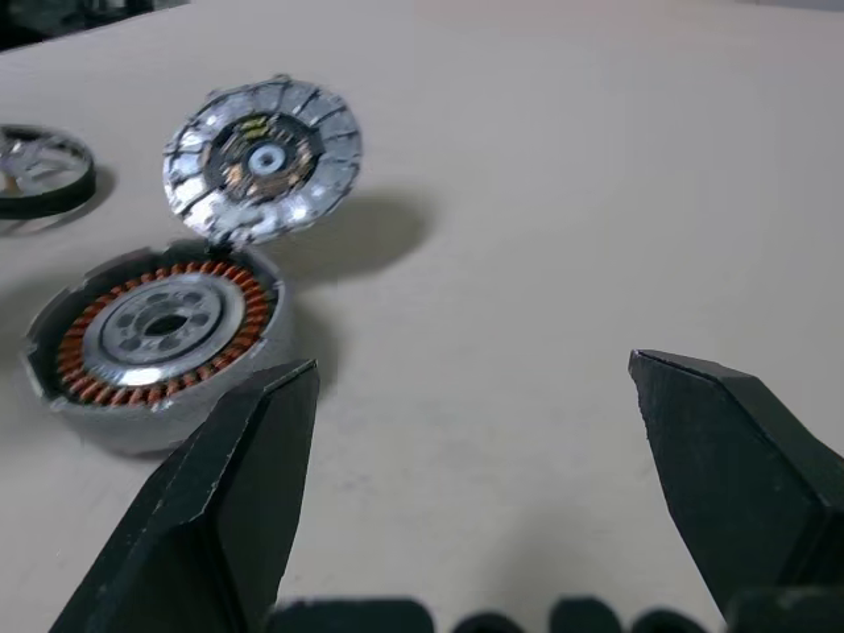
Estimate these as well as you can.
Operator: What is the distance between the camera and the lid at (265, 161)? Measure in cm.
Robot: Close to 24.6 cm.
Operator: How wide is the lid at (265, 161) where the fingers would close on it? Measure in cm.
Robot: I'd estimate 9.3 cm.
